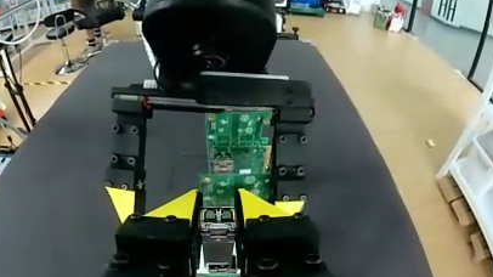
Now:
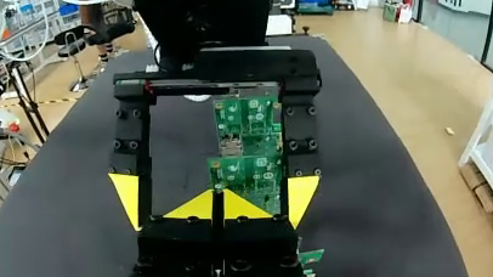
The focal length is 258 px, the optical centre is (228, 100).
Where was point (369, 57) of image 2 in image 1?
[356, 63]
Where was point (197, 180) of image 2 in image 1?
[181, 181]
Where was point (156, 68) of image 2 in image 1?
[154, 84]
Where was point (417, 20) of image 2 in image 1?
[407, 30]
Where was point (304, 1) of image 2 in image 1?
[296, 1]
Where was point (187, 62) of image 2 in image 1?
[185, 80]
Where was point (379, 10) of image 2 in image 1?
[370, 16]
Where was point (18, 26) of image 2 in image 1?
[9, 4]
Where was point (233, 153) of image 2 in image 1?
[224, 171]
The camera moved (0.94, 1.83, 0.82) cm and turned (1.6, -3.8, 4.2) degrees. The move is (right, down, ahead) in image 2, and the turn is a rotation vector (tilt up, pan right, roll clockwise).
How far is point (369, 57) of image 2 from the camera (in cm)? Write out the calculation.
Same point in image 1: (356, 63)
Lens distortion: too large to triangulate
Depth by eye ≈ 222.5 cm
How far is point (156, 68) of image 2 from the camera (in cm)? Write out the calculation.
Same point in image 1: (154, 84)
Lens distortion: small
Corrected for the turn = (154, 84) rotated by (-1.6, 3.8, -4.2) degrees = (172, 96)
Disparity in y = 96 − 68 = 28 px
Pixels from centre = 96 − 100 = -4 px
Depth = (focal length × move down − pixels from centre × move ahead) / disparity = (258 × 1.83 − (-4) × 0.82) / 28 = (472.14 − (-3.28)) / 28 = 475.42 / 28 = 17.0 cm
